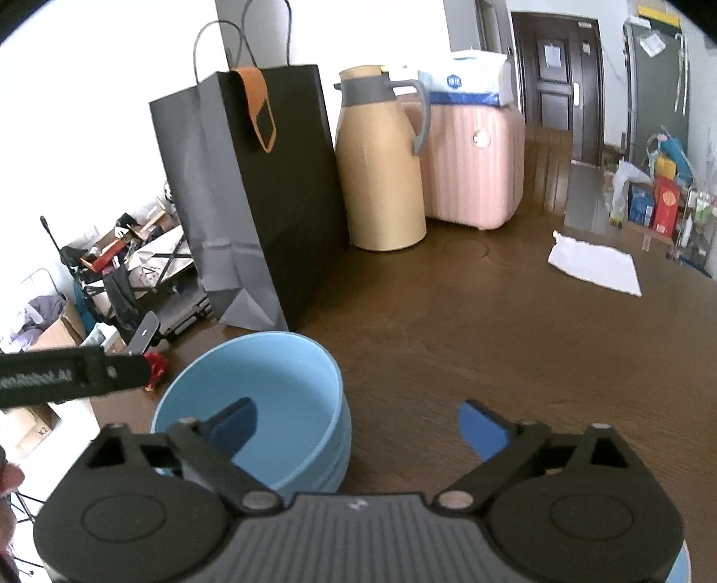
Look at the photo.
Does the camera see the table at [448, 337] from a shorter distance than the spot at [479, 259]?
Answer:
yes
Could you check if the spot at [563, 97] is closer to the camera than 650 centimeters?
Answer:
yes
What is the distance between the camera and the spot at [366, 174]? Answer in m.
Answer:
0.481 meters
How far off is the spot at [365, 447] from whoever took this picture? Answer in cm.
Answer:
29.4 centimeters
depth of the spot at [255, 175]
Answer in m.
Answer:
0.312 meters
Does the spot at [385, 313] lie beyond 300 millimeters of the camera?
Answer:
yes
